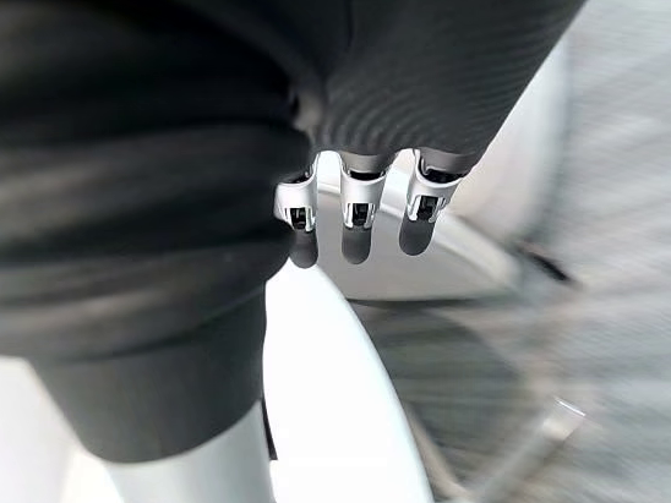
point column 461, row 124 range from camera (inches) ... 3
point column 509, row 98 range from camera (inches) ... 3
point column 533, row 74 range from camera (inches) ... 3
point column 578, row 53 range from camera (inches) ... 26
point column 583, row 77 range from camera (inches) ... 25
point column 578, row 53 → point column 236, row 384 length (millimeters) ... 832
